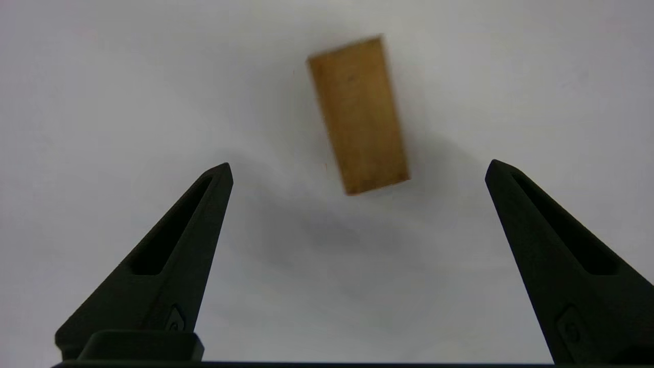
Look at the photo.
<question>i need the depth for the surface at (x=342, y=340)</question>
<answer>9.6 in.</answer>
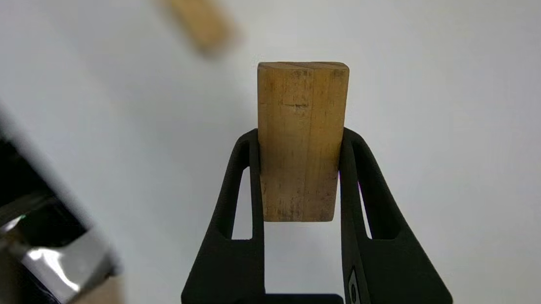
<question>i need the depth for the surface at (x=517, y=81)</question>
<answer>11.7 in.</answer>
